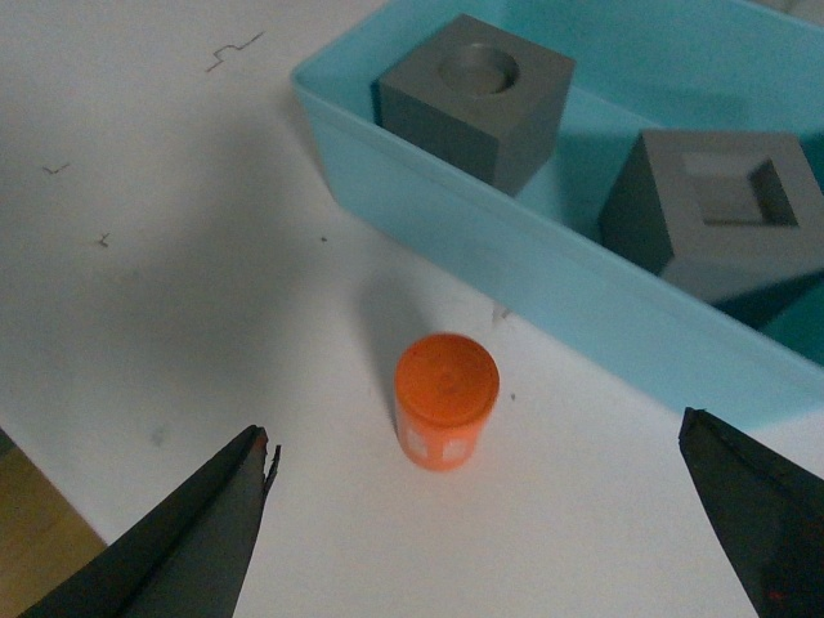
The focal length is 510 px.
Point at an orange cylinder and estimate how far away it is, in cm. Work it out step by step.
Position in the image: (447, 380)
Endpoints: (397, 402), (495, 402)
Size in pixels = 495 − 397 = 98 px
True size ≈ 4.2 cm
Distance from the camera = focal length × true size / size in pixels = 510 × 4.2 / 98 = 21.9 cm
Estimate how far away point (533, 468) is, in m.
0.283
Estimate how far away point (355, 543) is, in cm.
26.4
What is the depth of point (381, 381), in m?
0.306
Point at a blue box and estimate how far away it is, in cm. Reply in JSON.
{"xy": [711, 65], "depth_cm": 34.9}
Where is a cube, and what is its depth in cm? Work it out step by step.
Position in the image: (477, 95)
Endpoints: (406, 57), (556, 135)
Size in pixels = √((556 − 406)² + (135 − 57)²) = 169 px
True size ≈ 11.5 cm
Distance from the camera = focal length × true size / size in pixels = 510 × 11.5 / 169 = 34.7 cm
